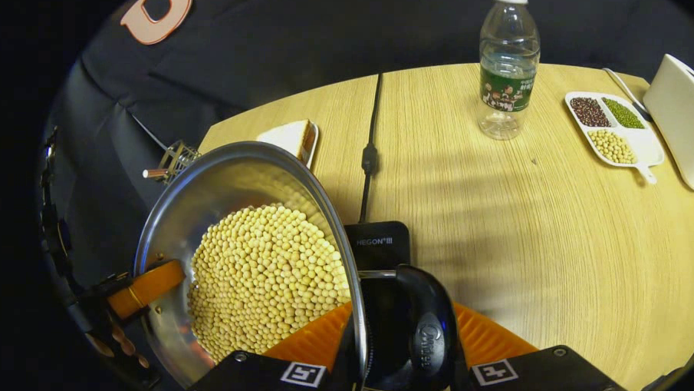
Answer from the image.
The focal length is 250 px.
depth from camera for pixel [549, 168]
Measure in centimetres. Leave out the unit.
23.3
How far are pixel [491, 160] and pixel [584, 283] from each other, in centimetres? Leave out the unit.
21.3
distance camera pixel [491, 160]
Measure in centimetres. Leave out the unit.
27.3
Which has the lower depth value, pixel [584, 283] or pixel [409, 55]?
pixel [584, 283]
In terms of depth, which comes first from the camera: pixel [252, 117] or pixel [186, 229]?
pixel [186, 229]
